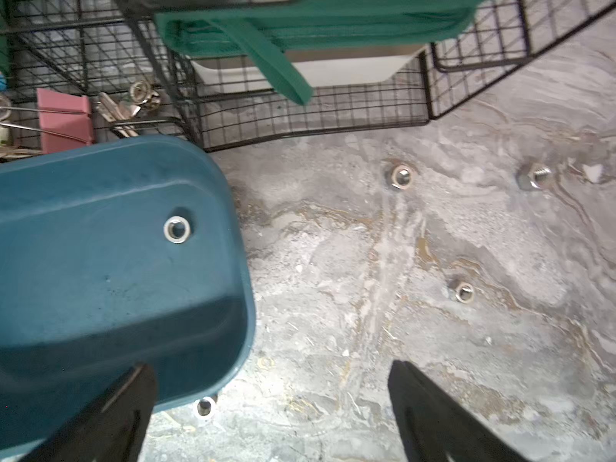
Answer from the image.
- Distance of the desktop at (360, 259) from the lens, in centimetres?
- roughly 25.6 centimetres
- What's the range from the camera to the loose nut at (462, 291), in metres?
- roughly 0.274 metres
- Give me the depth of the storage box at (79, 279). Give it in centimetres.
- roughly 20.0 centimetres
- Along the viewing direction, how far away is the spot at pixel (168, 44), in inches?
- roughly 4.7 inches
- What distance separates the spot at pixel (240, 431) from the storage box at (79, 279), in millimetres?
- roughly 190 millimetres
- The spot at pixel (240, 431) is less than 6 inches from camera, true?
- no
